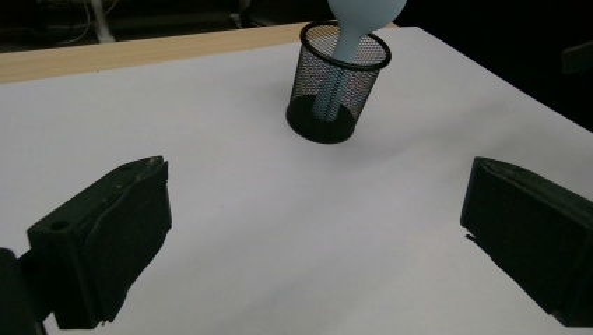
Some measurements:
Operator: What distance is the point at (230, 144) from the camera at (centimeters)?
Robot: approximately 30.7 centimeters
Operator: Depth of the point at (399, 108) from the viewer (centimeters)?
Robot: approximately 41.2 centimeters
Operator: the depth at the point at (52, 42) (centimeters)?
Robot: approximately 137.3 centimeters
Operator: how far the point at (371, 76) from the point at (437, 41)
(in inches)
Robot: approximately 16.6 inches
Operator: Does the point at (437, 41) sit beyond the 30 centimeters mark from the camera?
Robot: yes
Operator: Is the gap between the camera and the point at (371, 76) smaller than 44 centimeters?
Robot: yes
